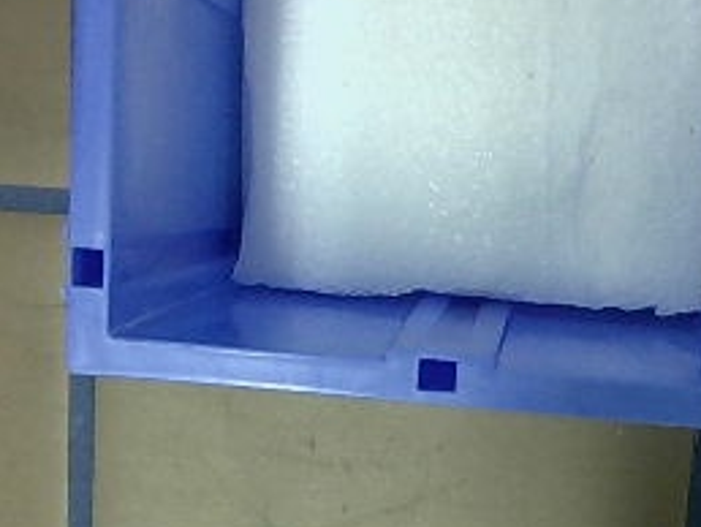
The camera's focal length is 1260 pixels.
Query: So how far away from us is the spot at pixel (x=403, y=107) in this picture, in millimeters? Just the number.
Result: 438
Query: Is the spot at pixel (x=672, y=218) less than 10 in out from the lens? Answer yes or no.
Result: no
